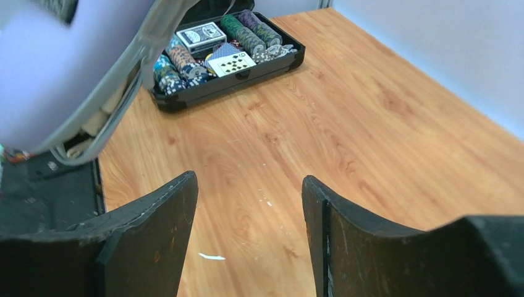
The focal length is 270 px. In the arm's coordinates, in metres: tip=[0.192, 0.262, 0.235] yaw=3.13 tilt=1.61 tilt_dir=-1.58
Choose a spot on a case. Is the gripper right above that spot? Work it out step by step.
Case: pixel (55, 68)
Spot straight below the gripper: (242, 286)
Error right in the picture ≈ -0.095 m
Error up in the picture ≈ 0.025 m
Picture right, in the arm's axes = (cos(yaw), sin(yaw)) = (cos(3.13), sin(3.13)) = (-1.000, 0.012)
Picture up, in the arm's axes = (-sin(yaw), cos(yaw)) = (-0.012, -1.000)
Move = error right × picture right + error up × picture up = -0.095 × (-1.000, 0.012) + 0.025 × (-0.012, -1.000) = (0.095, -0.026) m
Goal = tip + move = (0.192, 0.262) + (0.095, -0.026) = (0.287, 0.236) m
Distance to move = √(0.095² + (-0.026)²) = 0.098 m
Lined up (within 0.02 m)? 0.098 ≥ 0.02, so no
